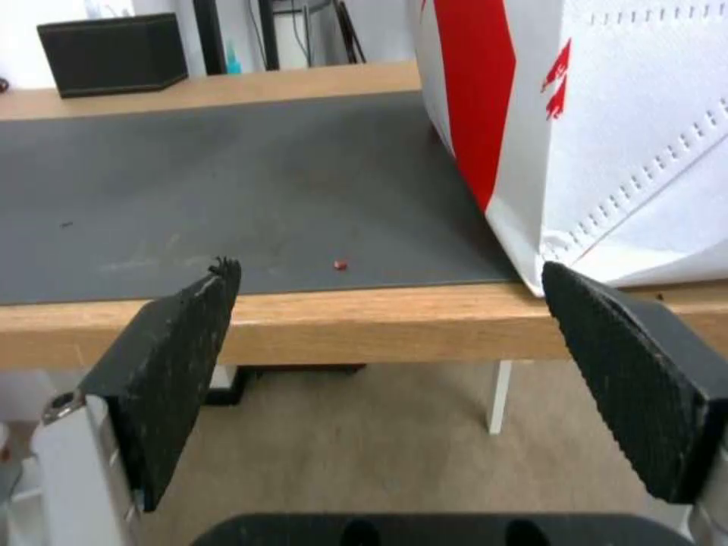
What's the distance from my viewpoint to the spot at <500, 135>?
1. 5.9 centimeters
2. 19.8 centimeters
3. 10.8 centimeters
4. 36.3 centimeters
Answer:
2
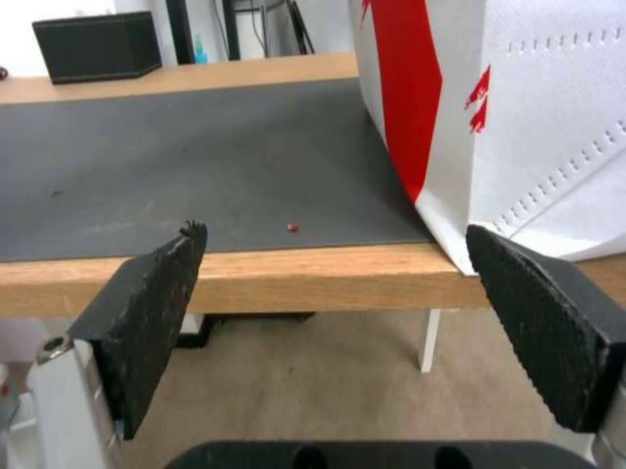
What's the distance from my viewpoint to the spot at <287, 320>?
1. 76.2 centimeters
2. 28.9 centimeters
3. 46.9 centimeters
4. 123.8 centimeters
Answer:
4
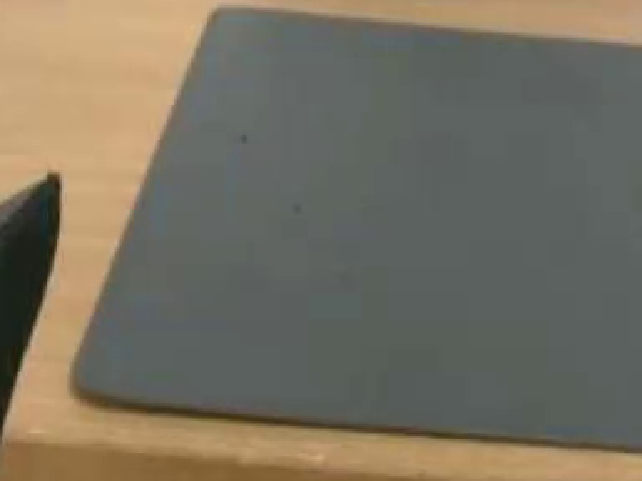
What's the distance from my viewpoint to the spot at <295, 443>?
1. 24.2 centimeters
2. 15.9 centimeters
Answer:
1
